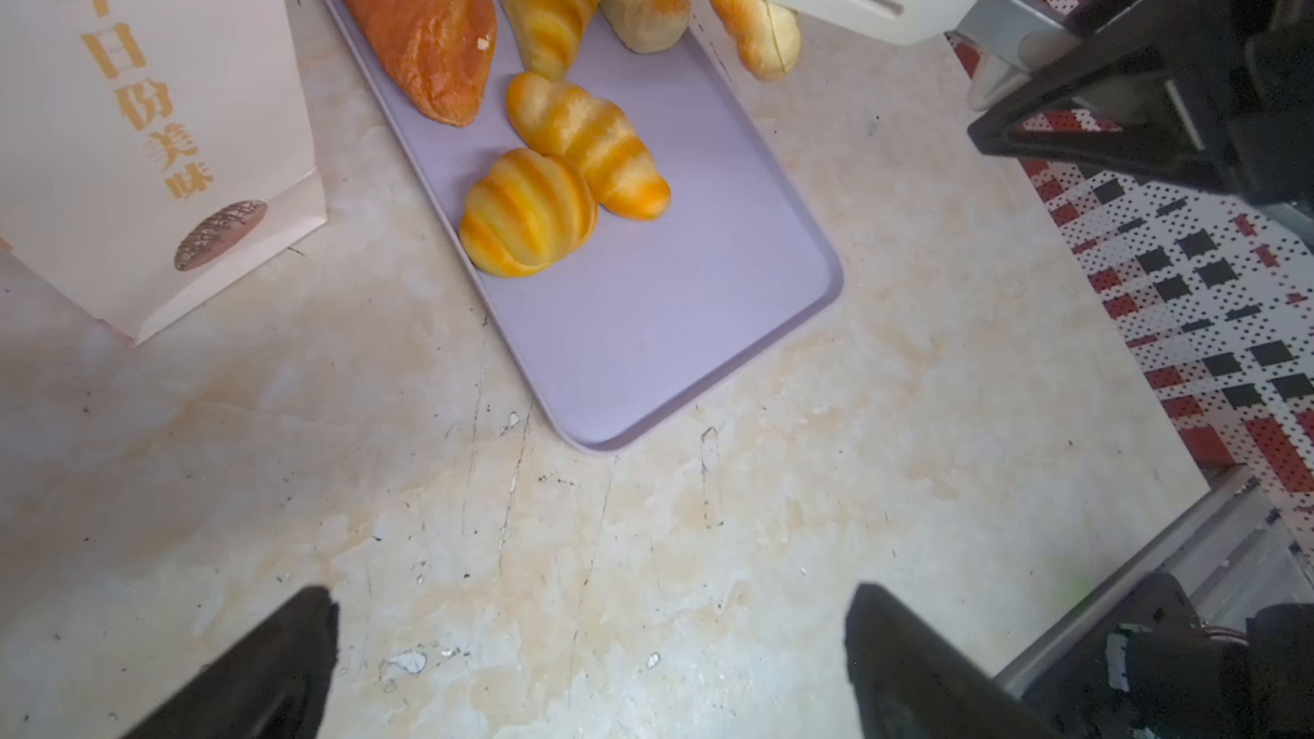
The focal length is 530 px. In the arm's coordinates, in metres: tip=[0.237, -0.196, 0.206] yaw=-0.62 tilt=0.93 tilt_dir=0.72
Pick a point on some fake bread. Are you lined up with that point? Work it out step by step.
Fake bread: pixel (543, 212)
Going straight down, the gripper lands at: (469, 594)
Gap right in the picture: about 0.019 m
Gap up in the picture: about 0.183 m
Picture right, in the arm's axes = (cos(yaw), sin(yaw)) = (cos(-0.62), sin(-0.62)) = (0.814, -0.581)
Picture up, in the arm's axes = (-sin(yaw), cos(yaw)) = (0.581, 0.814)
Move = gap right * picture right + gap up * picture up = 0.019 * (0.814, -0.581) + 0.183 * (0.581, 0.814) = (0.122, 0.138) m
Goal = tip + move = (0.237, -0.196) + (0.122, 0.138) = (0.359, -0.058) m
Distance to move = sqrt(0.122^2 + 0.138^2) = 0.184 m
Lined up (within 0.02 m)? 0.184 >= 0.02, so no
